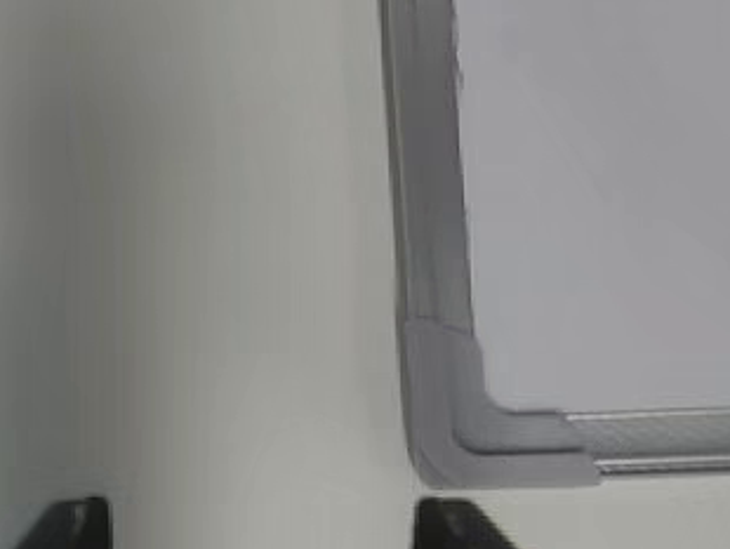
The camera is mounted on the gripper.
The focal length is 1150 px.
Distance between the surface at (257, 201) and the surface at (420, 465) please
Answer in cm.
roughly 8.5 centimetres
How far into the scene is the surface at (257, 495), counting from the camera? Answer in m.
roughly 0.314 metres
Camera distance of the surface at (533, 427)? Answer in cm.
roughly 31.7 centimetres
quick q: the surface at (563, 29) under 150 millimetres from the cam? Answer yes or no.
no
